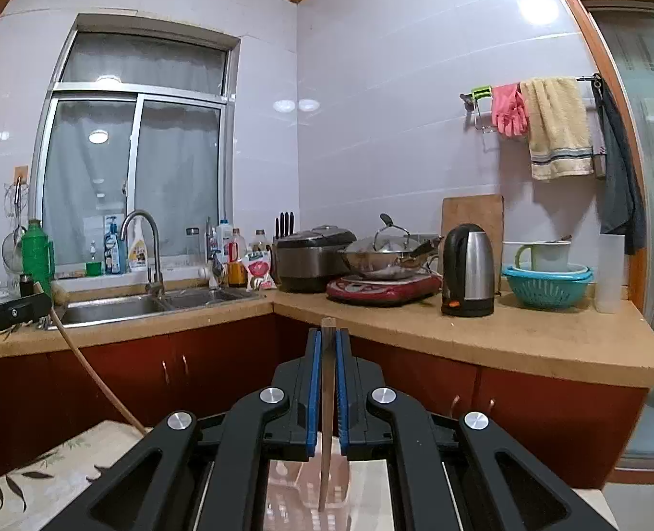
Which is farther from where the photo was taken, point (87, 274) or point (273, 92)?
point (273, 92)

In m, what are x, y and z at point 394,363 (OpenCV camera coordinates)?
(0.159, 0.230, 0.656)

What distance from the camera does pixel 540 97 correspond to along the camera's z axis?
25.99 inches

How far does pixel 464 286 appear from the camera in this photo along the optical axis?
0.672 meters

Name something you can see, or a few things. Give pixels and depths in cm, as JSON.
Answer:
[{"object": "kitchen counter", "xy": [497, 339], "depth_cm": 50.9}, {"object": "pink caddy", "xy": [300, 507], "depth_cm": 25.7}]

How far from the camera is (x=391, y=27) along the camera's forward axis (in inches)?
45.24

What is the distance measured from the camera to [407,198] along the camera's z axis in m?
1.241

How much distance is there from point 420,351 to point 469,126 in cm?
90.1

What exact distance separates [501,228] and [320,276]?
0.686 m

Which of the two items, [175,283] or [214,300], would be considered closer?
[214,300]

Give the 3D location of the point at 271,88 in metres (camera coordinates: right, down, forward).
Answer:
(-0.358, -1.124, 1.620)

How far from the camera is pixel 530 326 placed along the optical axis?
0.549m

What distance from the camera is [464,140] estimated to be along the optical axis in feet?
3.298

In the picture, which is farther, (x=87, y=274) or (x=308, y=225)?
(x=308, y=225)

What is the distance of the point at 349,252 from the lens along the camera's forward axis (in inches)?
39.15

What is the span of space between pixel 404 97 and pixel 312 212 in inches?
33.17

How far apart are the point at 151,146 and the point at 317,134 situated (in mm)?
973

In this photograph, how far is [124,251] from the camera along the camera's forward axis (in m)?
1.146
